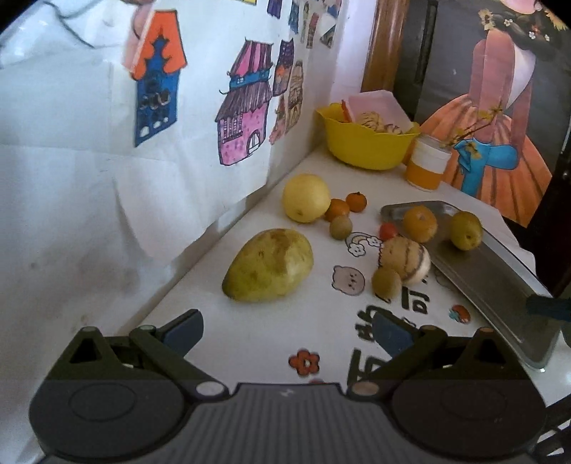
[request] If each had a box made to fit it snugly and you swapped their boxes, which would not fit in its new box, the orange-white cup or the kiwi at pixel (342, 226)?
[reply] the orange-white cup
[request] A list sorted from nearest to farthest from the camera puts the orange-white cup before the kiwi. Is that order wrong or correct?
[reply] wrong
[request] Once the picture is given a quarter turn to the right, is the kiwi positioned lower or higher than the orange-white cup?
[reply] higher
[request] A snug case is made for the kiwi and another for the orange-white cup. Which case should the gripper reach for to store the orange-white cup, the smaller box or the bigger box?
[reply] the bigger box
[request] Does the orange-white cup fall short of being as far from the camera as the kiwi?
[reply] no
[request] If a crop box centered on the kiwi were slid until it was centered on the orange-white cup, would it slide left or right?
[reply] right
